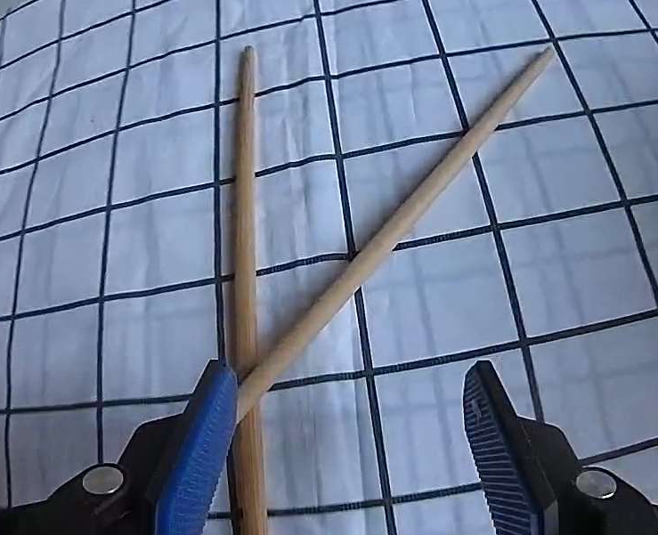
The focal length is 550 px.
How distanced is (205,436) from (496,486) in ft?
0.177

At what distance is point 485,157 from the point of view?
18.2cm

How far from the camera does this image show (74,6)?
25.7 centimetres

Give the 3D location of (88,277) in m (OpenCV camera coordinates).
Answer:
(-0.092, 0.004, 0.196)

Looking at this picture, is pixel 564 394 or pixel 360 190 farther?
pixel 360 190

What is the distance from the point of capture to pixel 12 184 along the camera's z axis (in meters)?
0.228

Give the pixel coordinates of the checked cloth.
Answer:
[525,1]

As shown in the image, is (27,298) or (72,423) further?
(27,298)

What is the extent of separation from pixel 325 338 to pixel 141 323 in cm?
6.7

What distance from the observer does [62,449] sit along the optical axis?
0.172m

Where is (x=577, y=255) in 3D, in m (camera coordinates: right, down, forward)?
(0.079, -0.003, 0.162)

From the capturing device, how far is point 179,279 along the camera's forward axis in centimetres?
18.8

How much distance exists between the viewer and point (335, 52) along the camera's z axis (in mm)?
215

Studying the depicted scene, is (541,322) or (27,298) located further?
(27,298)

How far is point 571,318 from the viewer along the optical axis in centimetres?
15.5

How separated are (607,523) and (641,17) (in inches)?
8.48

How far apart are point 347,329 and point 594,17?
0.549 feet

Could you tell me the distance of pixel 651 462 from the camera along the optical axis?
0.133 metres
